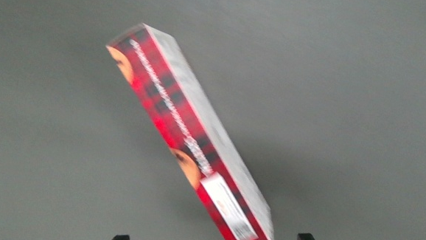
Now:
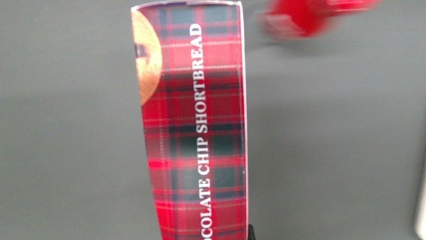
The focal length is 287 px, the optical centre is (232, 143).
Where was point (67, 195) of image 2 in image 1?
[268, 124]
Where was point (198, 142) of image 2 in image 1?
moved
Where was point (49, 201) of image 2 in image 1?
[247, 124]
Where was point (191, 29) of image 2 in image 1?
moved
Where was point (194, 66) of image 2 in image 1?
moved
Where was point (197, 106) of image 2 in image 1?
moved
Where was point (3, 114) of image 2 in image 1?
[258, 17]
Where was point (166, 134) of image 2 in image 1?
moved
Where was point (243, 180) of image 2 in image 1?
moved
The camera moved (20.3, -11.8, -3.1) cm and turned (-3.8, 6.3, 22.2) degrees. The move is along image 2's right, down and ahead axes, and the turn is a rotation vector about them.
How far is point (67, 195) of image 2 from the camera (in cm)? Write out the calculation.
Same point in image 1: (268, 124)
Lens distortion: small
Corrected for the turn = (268, 124) rotated by (3.8, -6.3, -22.2) degrees = (224, 99)
Shift in x = 224 - 67 = 157 px
Pixels from centre = 224 - 232 = -8 px
Depth = (focal length * move right - pixels from centre * move ahead) / shift = (287 * 20.3 - (-8) * (-3.1)) / 157 = (5826.1 - 24.8) / 157 = 5801.3 / 157 = 37.0 cm
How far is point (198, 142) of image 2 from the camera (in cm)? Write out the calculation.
Same point in image 1: it moved, so can't triangulate
Depth ≈ 9.9 cm
